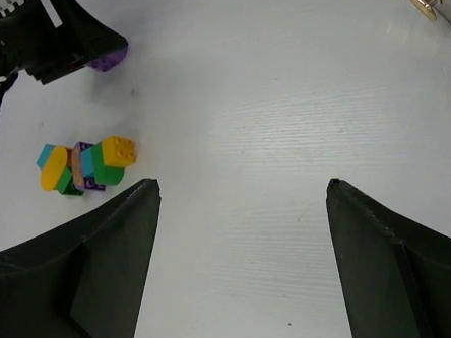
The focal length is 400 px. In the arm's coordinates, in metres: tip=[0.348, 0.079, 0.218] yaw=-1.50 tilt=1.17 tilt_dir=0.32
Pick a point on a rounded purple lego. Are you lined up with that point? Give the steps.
Rounded purple lego: at (107, 60)
Where the gripper would land if it went straight down: (377, 210)
Error right in the image ~ -0.322 m
Error up in the image ~ 0.203 m
Image right, in the arm's axes = (cos(yaw), sin(yaw)) = (cos(-1.50), sin(-1.50)) = (0.071, -0.997)
Image up, in the arm's axes = (-sin(yaw), cos(yaw)) = (0.997, 0.071)
Move = error right * image right + error up * image up = -0.322 * (0.071, -0.997) + 0.203 * (0.997, 0.071) = (0.180, 0.335) m
Goal = tip + move = (0.348, 0.079) + (0.180, 0.335) = (0.528, 0.414) m
Length of the move = sqrt(0.180**2 + 0.335**2) = 0.380 m
Lined up (within 0.02 m)? 0.380 >= 0.02, so no
